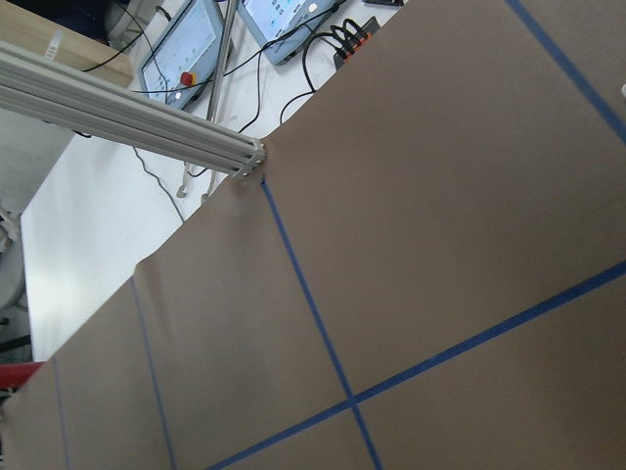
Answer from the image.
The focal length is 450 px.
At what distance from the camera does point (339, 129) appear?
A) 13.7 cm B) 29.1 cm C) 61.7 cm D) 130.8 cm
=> C) 61.7 cm
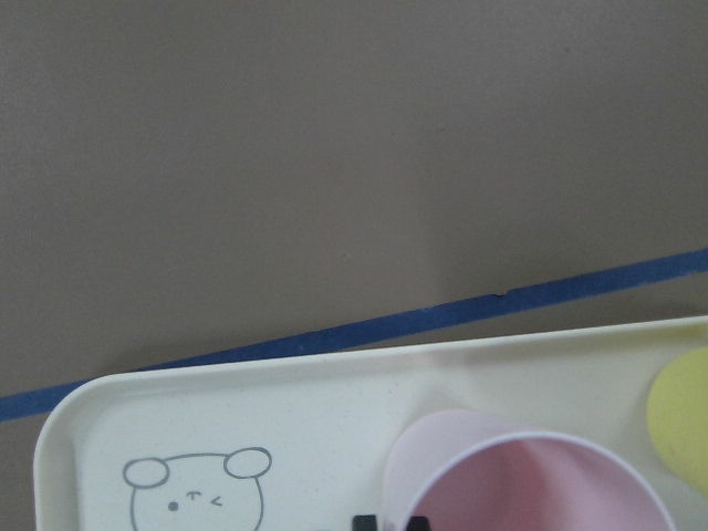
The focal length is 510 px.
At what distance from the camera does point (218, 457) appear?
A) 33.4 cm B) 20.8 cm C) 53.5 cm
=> B) 20.8 cm
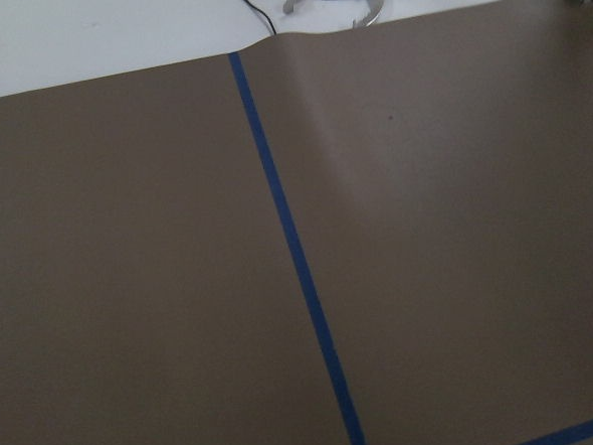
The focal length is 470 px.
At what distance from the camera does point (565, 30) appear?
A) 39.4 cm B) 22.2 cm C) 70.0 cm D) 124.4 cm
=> A) 39.4 cm
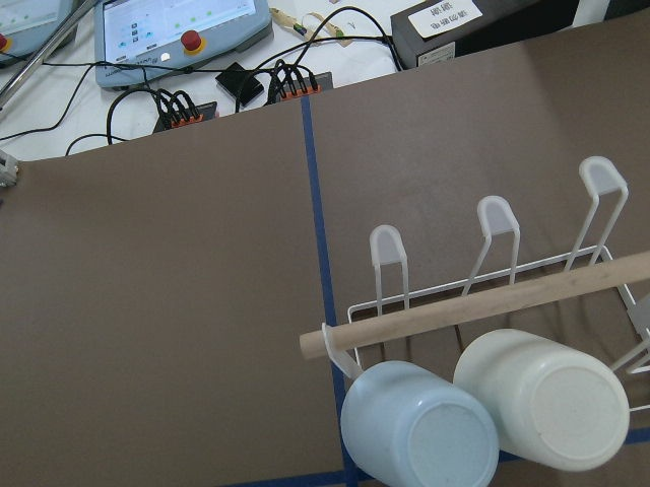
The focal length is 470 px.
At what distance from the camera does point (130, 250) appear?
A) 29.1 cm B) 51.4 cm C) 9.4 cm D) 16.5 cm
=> B) 51.4 cm
